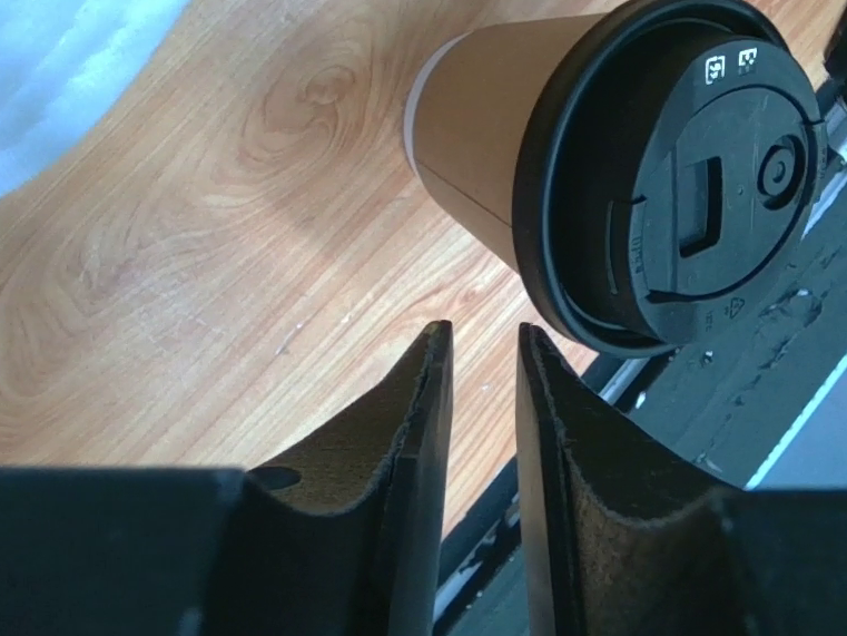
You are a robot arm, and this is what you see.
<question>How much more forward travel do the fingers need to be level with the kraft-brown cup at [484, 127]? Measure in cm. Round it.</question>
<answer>6 centimetres</answer>
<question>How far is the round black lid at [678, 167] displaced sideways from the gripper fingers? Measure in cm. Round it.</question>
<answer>Right by 4 centimetres</answer>
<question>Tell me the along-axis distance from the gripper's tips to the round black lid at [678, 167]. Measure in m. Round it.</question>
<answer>0.03 metres</answer>
